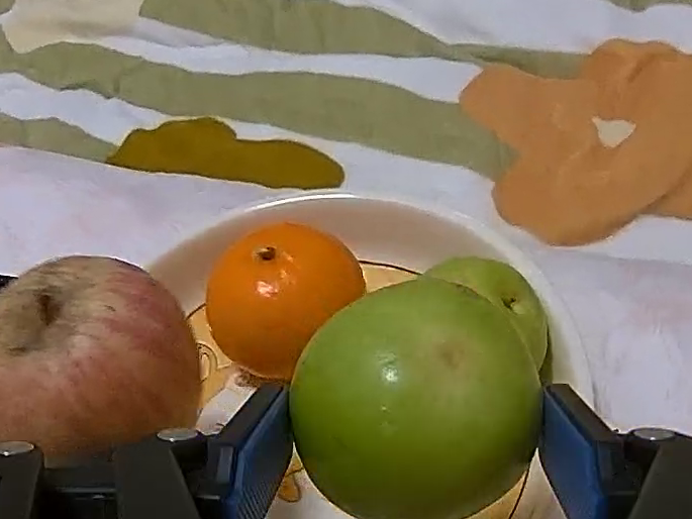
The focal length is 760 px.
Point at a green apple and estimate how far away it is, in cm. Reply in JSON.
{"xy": [417, 400], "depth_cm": 12.2}
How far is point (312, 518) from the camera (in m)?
0.25
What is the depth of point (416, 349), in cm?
12.6
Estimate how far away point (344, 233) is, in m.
0.32
